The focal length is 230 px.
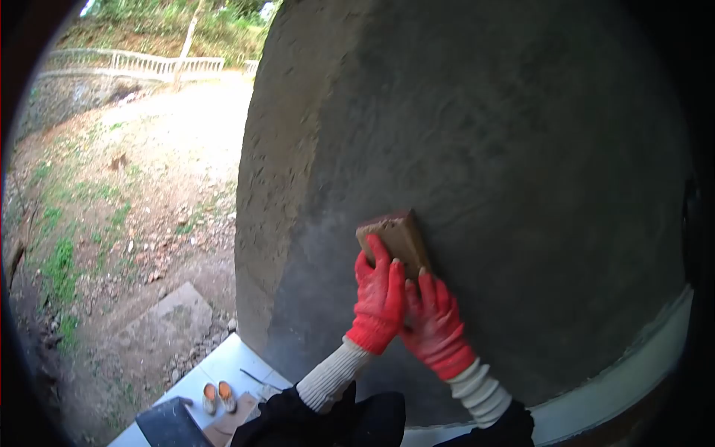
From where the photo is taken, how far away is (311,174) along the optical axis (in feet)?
1.347

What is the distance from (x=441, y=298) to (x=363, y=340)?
0.433 ft

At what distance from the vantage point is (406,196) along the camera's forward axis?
0.339 metres

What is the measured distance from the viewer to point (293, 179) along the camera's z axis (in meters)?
0.438

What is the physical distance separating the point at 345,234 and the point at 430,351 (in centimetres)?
25.8

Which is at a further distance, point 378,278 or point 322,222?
point 322,222

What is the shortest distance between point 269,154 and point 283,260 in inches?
11.10

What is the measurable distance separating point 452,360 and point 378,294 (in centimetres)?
16.0

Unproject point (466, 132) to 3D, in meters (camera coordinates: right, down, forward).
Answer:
(0.151, -0.128, 0.252)

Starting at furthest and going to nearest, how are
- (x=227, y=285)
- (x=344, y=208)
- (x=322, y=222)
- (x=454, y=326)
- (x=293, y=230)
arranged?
(x=227, y=285)
(x=293, y=230)
(x=322, y=222)
(x=344, y=208)
(x=454, y=326)

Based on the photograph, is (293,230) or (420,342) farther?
(293,230)

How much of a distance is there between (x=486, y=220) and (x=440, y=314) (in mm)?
157

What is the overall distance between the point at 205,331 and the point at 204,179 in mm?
2270

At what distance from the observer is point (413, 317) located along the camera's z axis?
0.336 meters

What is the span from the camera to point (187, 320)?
4.551 feet

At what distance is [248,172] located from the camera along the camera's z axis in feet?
1.606

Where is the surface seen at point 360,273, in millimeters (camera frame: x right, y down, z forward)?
(14, 68, 358)

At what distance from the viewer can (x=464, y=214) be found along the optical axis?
0.307m

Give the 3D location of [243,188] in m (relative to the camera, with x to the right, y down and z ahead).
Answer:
(-0.274, -0.108, 0.527)

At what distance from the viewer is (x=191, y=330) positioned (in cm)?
135.0

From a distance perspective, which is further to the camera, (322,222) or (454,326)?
(322,222)

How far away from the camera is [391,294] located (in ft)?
0.975

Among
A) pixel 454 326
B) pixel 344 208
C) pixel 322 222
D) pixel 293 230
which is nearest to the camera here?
pixel 454 326
